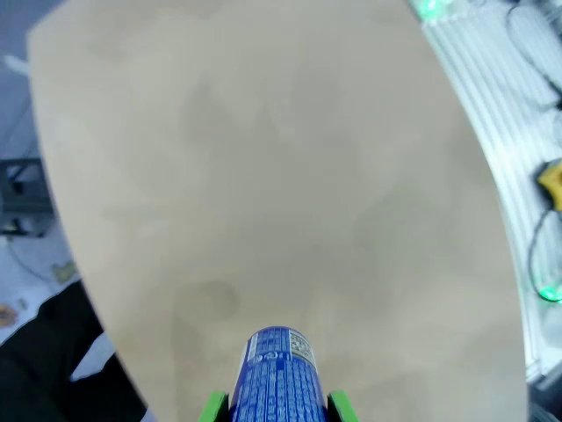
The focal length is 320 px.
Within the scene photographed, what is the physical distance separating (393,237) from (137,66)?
1.082 ft

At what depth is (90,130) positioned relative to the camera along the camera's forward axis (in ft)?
1.031

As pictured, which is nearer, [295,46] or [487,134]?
[295,46]

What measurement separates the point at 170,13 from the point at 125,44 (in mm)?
64

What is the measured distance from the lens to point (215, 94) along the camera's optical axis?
301 millimetres

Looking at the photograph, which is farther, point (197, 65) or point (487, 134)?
point (487, 134)

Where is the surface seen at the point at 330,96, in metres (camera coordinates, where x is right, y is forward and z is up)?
(0.049, 0.293, 0.116)

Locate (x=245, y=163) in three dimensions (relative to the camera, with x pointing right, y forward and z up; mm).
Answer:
(-34, 303, 51)

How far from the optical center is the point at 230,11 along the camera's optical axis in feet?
0.953

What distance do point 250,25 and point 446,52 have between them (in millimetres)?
237

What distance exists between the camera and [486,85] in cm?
32.6

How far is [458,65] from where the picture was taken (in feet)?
1.053

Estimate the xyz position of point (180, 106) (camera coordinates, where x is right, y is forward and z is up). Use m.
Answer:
(-0.103, 0.304, 0.112)

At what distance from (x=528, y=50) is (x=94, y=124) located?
0.574 metres

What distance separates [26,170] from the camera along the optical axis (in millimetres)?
1119

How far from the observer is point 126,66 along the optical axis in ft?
1.001

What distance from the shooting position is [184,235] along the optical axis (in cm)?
31.1

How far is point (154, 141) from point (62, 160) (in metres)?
0.136

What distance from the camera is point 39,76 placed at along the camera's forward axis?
307 millimetres

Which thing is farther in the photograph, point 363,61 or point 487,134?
point 487,134

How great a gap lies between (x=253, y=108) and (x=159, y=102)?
10.2cm
